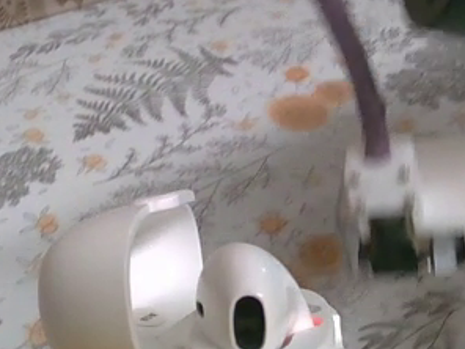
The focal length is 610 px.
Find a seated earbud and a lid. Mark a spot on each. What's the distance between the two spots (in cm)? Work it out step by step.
Seated earbud: pixel (250, 302), depth ≈ 6.7 cm
Lid: pixel (118, 280), depth ≈ 6.6 cm
Difference across the image ≈ 1.4 cm
Depth difference = 6.7 - 6.6 = 0.1 cm
Straight-line distance = √(difference across the image² + depth difference²) = √(1.4² + 0.1²) = 1.4 cm
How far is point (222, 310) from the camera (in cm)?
6.8
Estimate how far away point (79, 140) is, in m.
0.44
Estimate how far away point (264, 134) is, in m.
0.44
